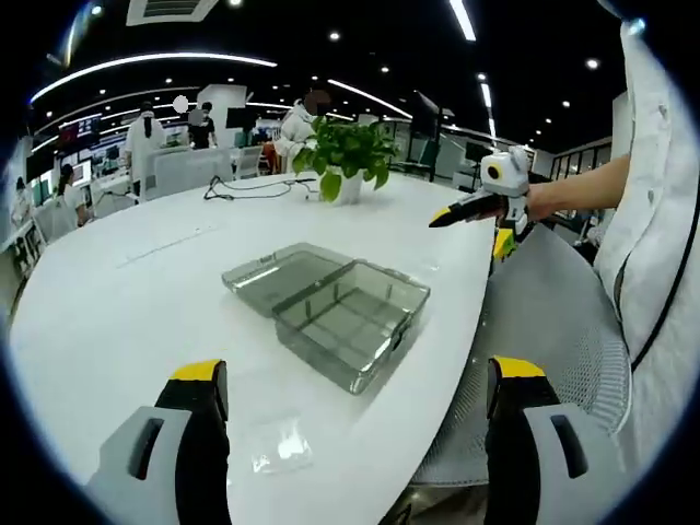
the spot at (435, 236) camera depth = 60.9 cm
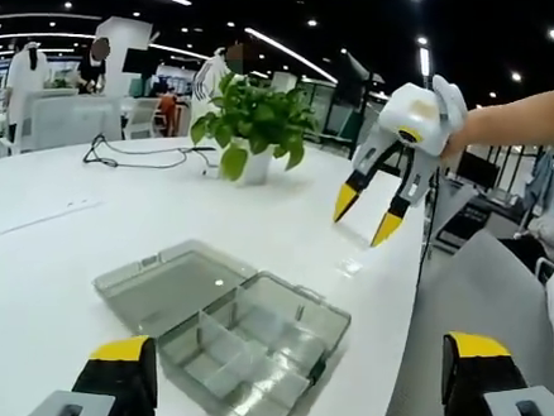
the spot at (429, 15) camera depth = 250.6 cm
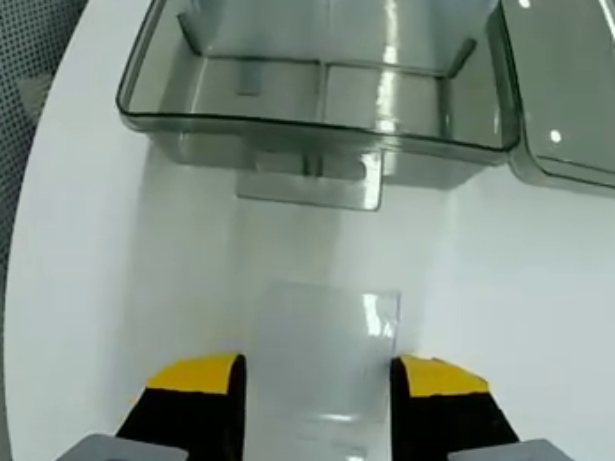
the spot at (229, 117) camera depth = 9.0 cm
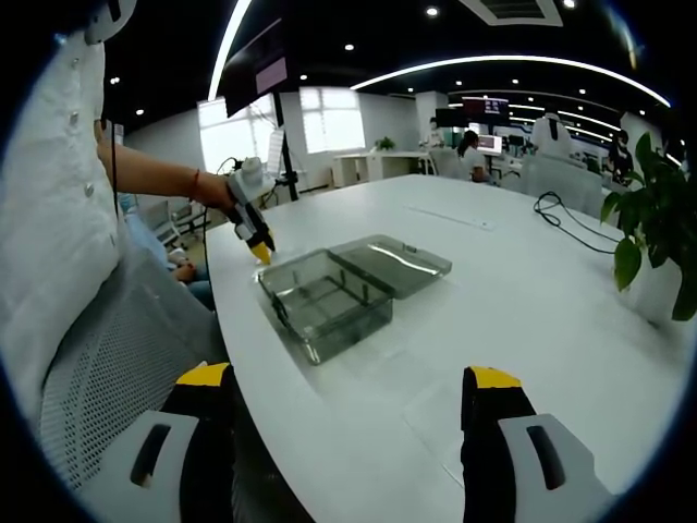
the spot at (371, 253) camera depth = 38.3 cm
